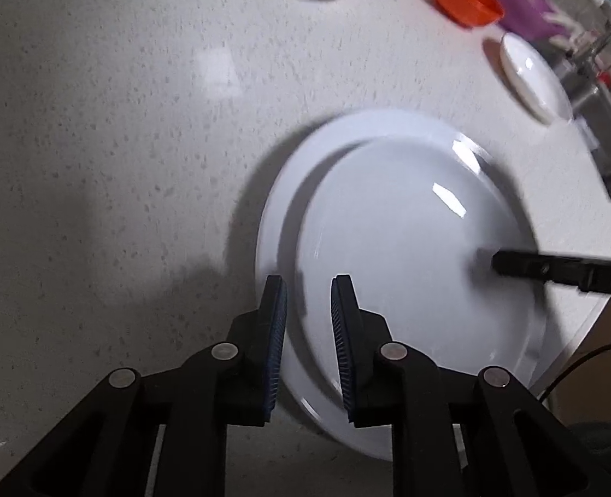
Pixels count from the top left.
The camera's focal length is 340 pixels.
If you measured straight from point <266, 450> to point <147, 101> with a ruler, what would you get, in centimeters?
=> About 19.9 cm, straight-line.
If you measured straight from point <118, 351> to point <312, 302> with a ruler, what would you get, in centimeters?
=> About 9.5 cm, straight-line.
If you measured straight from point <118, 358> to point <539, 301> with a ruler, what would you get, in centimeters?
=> About 27.0 cm, straight-line.
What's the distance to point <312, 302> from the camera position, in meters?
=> Roughly 0.159 m.
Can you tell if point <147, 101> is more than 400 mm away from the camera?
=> No
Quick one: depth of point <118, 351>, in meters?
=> 0.128 m or so.
